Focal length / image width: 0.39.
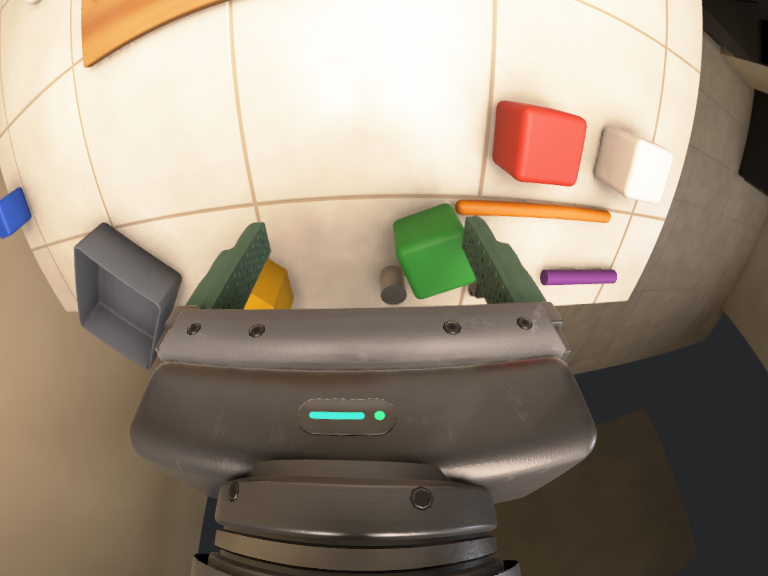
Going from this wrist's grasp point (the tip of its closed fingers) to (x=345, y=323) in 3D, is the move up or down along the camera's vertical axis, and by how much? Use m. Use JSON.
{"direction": "down", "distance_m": 0.040}

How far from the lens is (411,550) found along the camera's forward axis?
0.030m

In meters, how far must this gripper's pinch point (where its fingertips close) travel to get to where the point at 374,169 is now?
0.072

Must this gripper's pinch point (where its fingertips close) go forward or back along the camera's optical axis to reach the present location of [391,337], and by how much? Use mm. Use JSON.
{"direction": "back", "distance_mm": 90}

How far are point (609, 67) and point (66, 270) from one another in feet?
2.119

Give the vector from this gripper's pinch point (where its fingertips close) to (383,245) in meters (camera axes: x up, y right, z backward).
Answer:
(0.005, 0.010, -0.086)

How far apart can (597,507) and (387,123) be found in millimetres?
4245

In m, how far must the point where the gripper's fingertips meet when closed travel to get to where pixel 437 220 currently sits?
0.066

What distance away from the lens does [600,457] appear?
8.831ft

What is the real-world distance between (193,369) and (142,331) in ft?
1.224

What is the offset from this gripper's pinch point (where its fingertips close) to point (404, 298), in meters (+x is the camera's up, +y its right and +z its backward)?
(-0.039, 0.028, -0.086)

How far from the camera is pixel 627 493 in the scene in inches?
86.28

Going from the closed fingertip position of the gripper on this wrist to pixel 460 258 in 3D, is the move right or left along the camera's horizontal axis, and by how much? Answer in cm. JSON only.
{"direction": "right", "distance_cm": 6.3}

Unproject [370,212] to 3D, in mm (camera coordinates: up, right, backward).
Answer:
(59, -11, -227)

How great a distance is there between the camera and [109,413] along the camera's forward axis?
0.534 metres

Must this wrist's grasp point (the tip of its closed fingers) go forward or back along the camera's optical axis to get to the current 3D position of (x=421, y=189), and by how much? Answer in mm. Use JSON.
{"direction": "forward", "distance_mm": 55}

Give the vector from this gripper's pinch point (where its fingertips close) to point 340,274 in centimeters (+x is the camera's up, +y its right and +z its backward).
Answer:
(-1.9, -2.8, -10.3)

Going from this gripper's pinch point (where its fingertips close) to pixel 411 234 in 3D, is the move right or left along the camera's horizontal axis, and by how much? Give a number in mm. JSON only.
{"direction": "right", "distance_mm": 30}

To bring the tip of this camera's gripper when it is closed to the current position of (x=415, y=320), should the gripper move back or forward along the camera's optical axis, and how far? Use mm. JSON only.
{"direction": "back", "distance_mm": 85}

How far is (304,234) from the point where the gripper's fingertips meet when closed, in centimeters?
9.5
